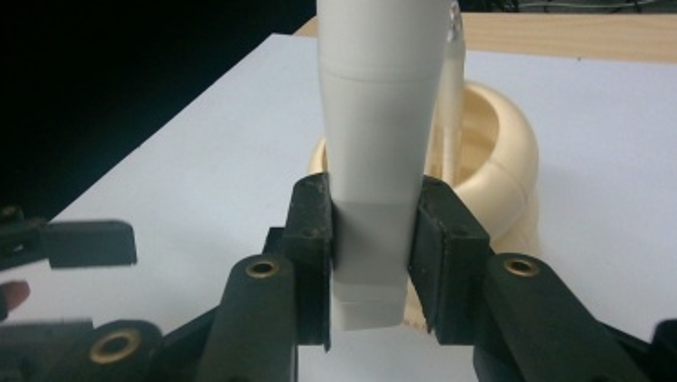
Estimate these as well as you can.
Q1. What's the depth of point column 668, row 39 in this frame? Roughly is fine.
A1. 31 centimetres

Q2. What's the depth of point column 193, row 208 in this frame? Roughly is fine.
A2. 35 centimetres

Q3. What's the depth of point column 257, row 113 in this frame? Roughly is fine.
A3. 42 centimetres

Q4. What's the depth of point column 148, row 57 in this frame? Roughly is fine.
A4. 103 centimetres

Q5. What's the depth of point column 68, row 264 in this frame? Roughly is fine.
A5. 19 centimetres

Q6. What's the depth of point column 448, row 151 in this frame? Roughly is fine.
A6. 18 centimetres

